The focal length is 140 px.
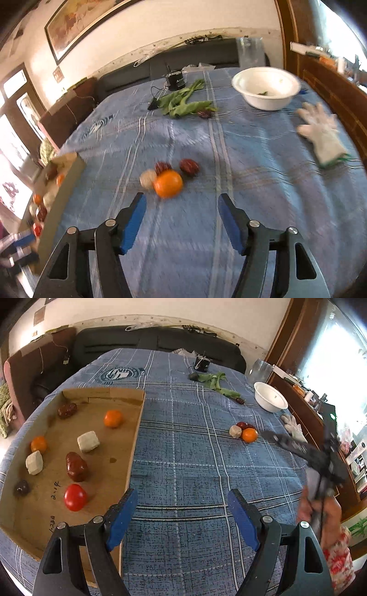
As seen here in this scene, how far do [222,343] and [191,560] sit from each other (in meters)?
1.530

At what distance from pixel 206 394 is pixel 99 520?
0.362 metres

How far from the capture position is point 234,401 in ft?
1.286

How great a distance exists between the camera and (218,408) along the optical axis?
33.4cm

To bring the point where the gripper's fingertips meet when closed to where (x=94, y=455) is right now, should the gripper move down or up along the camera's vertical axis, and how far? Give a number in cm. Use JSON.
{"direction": "up", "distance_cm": 3.0}

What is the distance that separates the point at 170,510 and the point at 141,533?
48 millimetres

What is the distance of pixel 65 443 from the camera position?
17.5 cm

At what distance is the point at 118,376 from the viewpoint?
339 millimetres

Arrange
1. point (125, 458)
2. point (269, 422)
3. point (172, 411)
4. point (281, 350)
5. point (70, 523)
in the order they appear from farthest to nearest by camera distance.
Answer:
point (281, 350)
point (269, 422)
point (172, 411)
point (125, 458)
point (70, 523)

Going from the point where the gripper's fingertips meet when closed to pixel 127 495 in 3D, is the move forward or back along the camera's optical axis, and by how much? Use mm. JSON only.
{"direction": "back", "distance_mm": 32}

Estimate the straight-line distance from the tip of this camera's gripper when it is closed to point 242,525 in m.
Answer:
0.067

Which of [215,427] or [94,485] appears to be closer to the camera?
[94,485]

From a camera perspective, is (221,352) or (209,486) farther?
(221,352)

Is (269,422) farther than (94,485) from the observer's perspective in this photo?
Yes

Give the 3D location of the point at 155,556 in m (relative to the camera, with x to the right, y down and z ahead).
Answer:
(-0.031, 0.119, 0.127)

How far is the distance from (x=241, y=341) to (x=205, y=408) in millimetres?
1483

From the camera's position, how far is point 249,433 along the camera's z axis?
0.274 metres

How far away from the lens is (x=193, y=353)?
894mm

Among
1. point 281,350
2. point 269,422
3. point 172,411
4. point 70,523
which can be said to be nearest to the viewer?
point 70,523

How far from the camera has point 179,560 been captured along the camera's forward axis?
130mm

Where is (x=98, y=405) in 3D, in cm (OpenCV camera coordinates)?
(-17.6, -9.9, 24.4)

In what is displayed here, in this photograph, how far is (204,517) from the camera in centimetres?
17.1

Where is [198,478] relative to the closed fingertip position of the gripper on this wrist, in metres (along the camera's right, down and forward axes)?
(0.023, 0.004, 0.073)

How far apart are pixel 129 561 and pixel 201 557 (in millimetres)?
87

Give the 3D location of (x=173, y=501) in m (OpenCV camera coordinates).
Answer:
(-0.012, 0.063, 0.177)

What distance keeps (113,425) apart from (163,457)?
0.100m

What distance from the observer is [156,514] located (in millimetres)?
160
